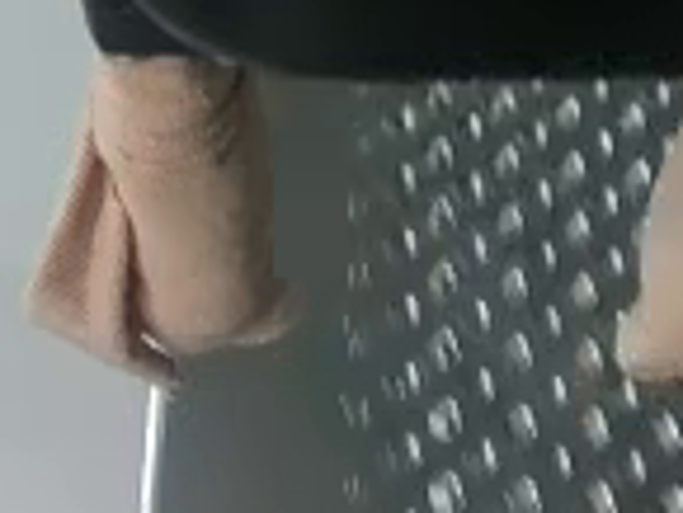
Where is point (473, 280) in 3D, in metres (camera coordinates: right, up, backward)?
(0.036, -0.006, -0.394)

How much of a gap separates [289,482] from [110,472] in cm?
4.4

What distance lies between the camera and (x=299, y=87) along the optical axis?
41.4cm

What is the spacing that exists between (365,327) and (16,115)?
113mm

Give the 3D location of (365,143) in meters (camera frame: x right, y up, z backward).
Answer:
(0.007, 0.032, -0.409)

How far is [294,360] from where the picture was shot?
37.4 centimetres

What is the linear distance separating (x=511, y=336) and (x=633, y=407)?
3.8 centimetres

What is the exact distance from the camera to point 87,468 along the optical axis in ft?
1.159

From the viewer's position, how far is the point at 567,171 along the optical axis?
41.6 cm

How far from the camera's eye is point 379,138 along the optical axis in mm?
411

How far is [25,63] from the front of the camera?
1.330 ft

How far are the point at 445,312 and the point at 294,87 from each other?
8.1 cm

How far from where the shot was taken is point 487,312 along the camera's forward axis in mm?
390

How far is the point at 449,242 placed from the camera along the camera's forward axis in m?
0.398

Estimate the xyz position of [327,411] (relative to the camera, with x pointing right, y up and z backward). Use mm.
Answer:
(-4, -40, -369)

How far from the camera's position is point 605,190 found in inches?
16.35

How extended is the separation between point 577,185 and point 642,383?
63 millimetres
